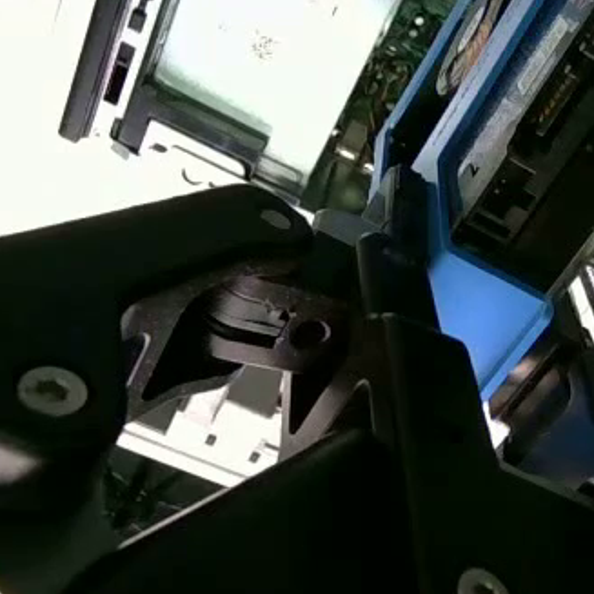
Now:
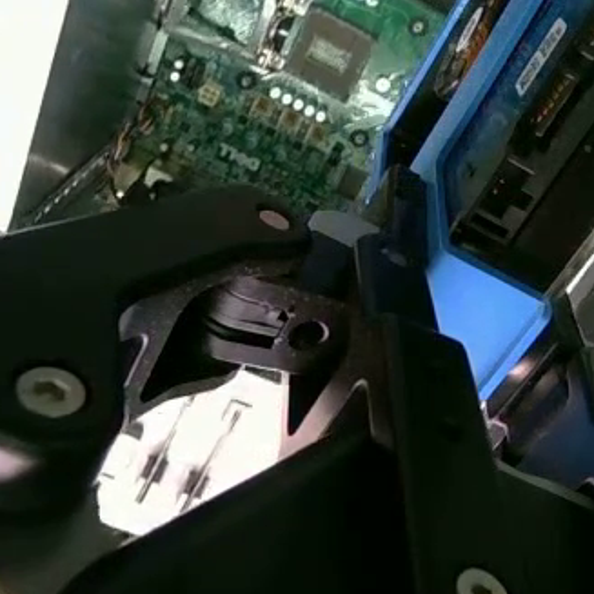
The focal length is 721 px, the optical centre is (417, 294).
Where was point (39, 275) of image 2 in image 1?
on the gripper
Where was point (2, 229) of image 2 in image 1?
[307, 173]
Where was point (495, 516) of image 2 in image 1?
on the gripper
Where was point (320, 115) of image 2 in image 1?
hidden
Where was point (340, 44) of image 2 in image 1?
hidden
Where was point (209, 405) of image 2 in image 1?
hidden
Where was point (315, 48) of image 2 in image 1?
hidden
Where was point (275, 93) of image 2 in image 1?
hidden
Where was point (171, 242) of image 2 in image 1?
on the gripper
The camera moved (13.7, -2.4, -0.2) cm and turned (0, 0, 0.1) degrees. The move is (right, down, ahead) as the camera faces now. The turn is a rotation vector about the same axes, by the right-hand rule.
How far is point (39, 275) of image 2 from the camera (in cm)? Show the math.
In image 1: it moves with the camera, so can't triangulate
Depth ≈ 7.9 cm
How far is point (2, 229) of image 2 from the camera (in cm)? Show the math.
In image 1: (307, 173)
Lens distortion: small
Without the rotation = (307, 173) rotated by (0, 0, -0.1) degrees = (307, 173)
Disparity in x = 307 − 2 = 305 px
Pixels from centre = 307 − 417 = -110 px
Depth = (focal length × move right − pixels from centre × move ahead) ÷ disparity = (721 × 13.7 − (-110) × (-0.2)) ÷ 305 = (9877.7 − 22) ÷ 305 = 9855.7 ÷ 305 = 32.3 cm
